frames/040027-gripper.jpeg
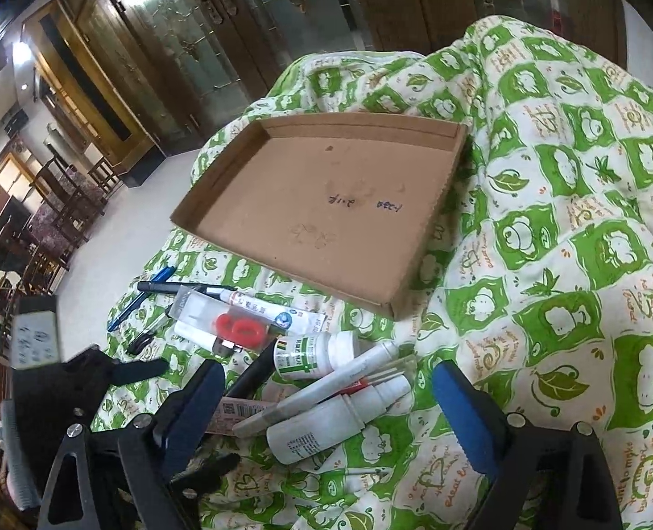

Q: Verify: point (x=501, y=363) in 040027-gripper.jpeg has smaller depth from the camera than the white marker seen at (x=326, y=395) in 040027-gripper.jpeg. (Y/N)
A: Y
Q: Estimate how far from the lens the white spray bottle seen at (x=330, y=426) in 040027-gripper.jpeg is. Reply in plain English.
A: Roughly 146 mm.
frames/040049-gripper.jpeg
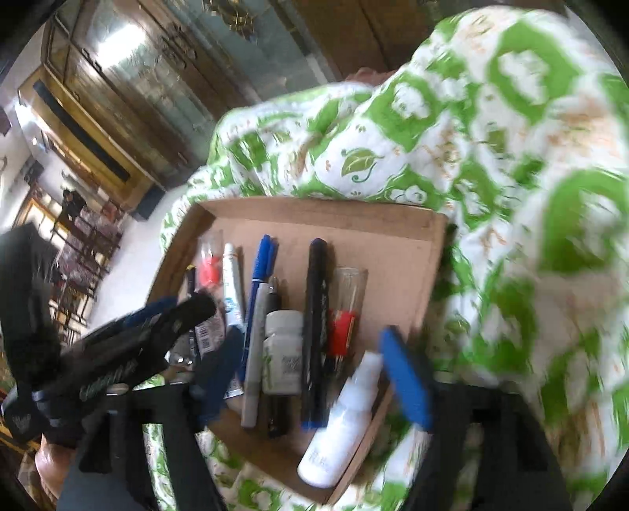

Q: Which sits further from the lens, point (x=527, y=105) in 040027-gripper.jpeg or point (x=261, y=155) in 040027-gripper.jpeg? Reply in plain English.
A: Point (x=261, y=155) in 040027-gripper.jpeg, it's more distant.
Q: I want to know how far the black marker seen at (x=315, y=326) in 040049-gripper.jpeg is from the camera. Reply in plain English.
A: It's 151 mm away.
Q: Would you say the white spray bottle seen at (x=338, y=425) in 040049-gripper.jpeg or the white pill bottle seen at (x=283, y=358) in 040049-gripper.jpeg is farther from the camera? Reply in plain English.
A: My answer is the white pill bottle.
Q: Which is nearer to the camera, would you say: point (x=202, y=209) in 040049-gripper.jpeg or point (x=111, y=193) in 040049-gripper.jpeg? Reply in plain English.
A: Should be point (x=202, y=209) in 040049-gripper.jpeg.
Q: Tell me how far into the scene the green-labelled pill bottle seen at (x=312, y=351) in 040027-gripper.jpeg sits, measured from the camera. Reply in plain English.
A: The depth is 177 mm.
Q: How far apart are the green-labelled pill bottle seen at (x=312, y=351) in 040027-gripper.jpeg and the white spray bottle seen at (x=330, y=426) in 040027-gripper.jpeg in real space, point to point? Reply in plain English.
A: Just about 52 mm.
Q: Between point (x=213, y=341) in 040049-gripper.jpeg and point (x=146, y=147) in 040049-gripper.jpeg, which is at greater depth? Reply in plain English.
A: Point (x=146, y=147) in 040049-gripper.jpeg is further away.
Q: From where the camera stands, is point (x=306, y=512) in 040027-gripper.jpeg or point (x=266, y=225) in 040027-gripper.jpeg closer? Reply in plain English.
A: Looks like point (x=306, y=512) in 040027-gripper.jpeg.
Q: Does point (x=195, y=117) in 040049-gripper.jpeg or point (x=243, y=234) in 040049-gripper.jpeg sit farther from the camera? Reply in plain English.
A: Point (x=195, y=117) in 040049-gripper.jpeg is further away.
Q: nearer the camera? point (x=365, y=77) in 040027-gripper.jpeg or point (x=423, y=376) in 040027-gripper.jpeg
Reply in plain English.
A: Point (x=423, y=376) in 040027-gripper.jpeg is nearer the lens.
